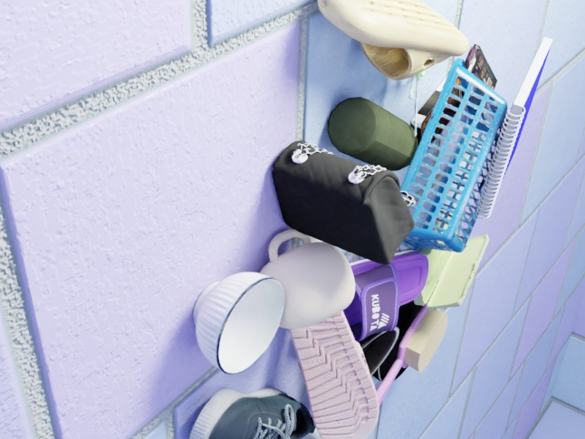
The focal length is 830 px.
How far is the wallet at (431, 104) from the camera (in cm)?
127.2
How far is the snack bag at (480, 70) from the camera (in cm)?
137.6
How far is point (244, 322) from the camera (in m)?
0.898
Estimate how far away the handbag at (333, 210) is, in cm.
95.9
